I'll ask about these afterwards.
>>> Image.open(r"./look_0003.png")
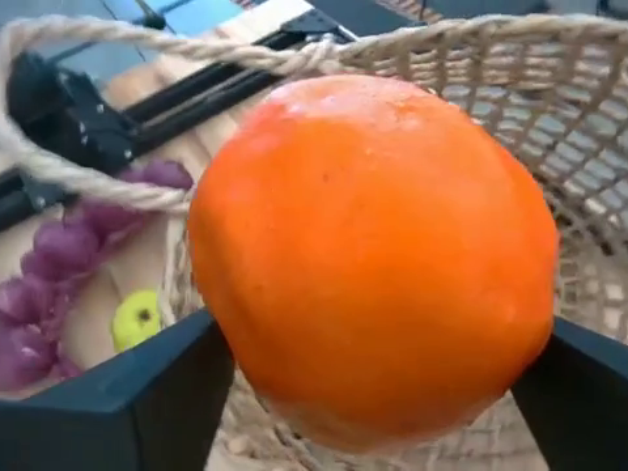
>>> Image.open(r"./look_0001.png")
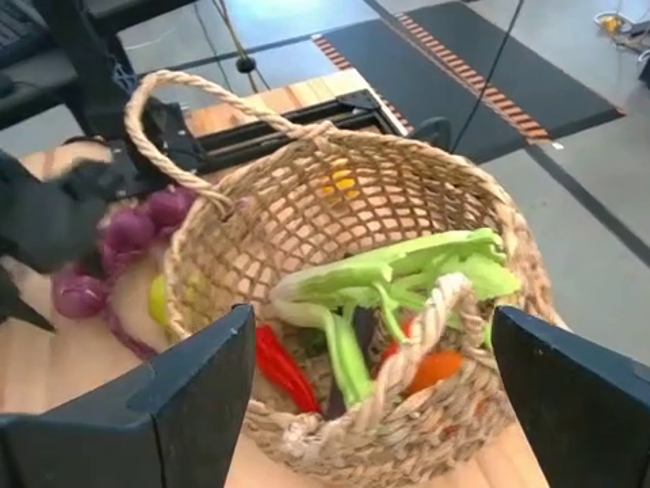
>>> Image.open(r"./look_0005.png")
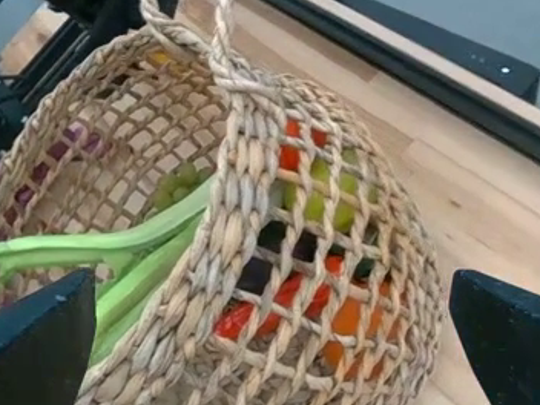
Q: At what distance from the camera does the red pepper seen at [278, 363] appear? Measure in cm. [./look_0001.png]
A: About 45.6 cm
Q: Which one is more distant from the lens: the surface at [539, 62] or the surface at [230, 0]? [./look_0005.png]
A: The surface at [539, 62]
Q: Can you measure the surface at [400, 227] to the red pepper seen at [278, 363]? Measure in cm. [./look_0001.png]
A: About 18.9 cm
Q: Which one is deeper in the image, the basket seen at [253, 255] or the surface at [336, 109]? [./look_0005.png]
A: The surface at [336, 109]
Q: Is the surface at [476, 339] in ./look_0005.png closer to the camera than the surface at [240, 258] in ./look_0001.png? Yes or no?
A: Yes
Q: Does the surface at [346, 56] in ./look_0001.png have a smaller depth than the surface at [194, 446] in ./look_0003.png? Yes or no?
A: No
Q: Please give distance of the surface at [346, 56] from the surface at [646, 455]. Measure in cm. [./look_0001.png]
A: About 264.5 cm
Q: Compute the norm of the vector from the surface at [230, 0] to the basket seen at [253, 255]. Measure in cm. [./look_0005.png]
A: About 14.1 cm
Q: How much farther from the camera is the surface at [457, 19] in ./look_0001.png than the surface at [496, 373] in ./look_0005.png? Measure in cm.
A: 257.5 cm
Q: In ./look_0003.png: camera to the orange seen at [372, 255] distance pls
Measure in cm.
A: About 6.6 cm
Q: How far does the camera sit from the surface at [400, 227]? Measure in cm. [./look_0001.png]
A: About 44.2 cm
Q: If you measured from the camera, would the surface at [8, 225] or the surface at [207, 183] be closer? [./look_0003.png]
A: The surface at [207, 183]
